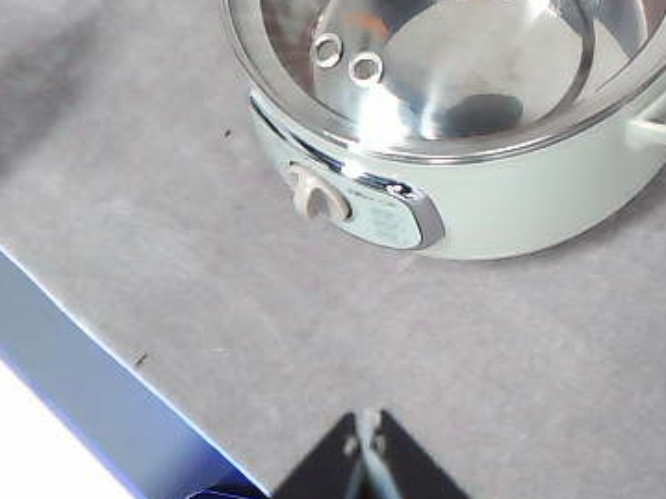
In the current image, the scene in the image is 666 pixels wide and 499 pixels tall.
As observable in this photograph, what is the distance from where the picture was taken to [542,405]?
0.443 meters

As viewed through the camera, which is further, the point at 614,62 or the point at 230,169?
the point at 230,169

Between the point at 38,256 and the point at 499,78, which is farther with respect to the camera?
the point at 38,256

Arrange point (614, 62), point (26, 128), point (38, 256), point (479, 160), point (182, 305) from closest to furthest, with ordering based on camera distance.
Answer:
point (479, 160), point (614, 62), point (182, 305), point (38, 256), point (26, 128)

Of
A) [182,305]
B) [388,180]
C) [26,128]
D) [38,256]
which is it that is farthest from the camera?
[26,128]

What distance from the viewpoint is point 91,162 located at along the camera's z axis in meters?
0.566

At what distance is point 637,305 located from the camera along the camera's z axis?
0.451 metres

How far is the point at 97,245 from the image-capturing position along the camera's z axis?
1.775ft

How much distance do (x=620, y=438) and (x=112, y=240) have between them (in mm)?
328

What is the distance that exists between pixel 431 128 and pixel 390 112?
0.026 metres

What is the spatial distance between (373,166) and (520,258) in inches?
5.48

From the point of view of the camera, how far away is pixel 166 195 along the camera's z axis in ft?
1.787

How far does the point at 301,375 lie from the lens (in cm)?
47.9

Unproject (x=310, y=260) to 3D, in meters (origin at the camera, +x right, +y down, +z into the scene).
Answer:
(-0.013, 0.007, 0.506)

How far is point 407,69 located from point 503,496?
0.827 feet

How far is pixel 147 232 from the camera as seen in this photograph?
53.7 centimetres

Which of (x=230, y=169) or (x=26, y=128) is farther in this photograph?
(x=26, y=128)

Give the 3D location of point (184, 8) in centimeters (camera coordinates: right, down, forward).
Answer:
(-10.4, -17.0, 59.9)

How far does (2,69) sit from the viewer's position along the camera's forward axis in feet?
2.011

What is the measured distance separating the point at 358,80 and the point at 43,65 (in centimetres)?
25.4

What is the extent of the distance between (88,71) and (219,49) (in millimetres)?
96

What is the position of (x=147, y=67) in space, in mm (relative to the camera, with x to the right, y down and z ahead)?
(-127, -125, 587)

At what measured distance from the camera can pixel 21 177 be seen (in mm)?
573
